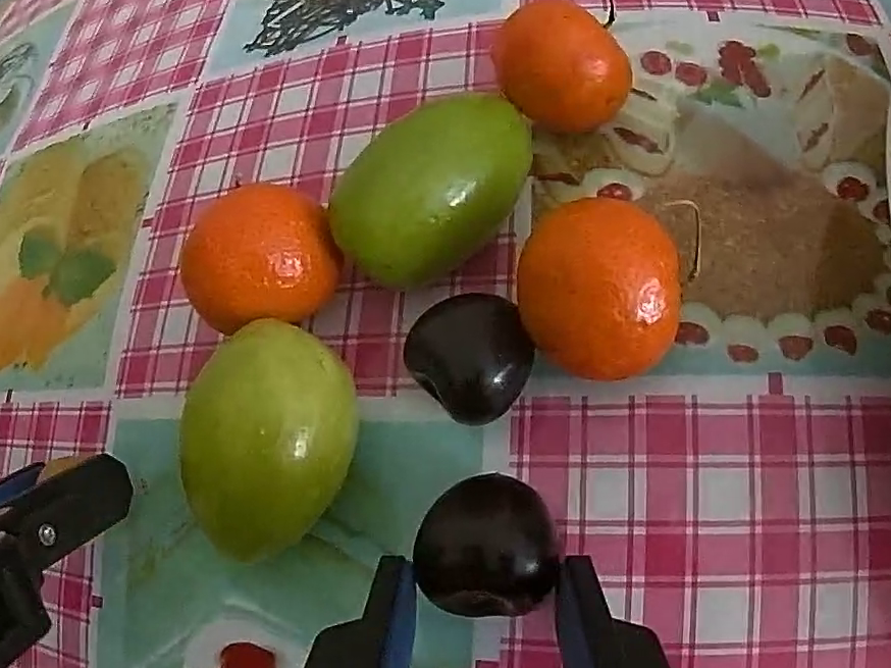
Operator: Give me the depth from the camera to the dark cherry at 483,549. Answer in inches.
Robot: 4.4in.
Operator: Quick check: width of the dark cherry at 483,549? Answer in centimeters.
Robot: Just about 2.7cm.
